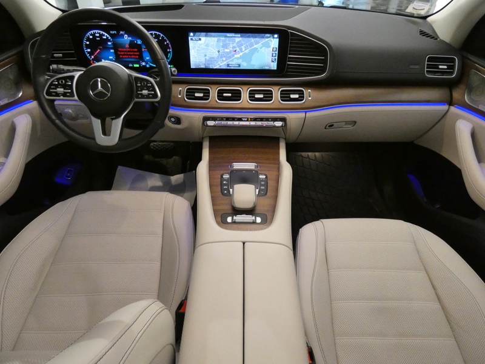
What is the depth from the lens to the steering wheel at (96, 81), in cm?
79.6
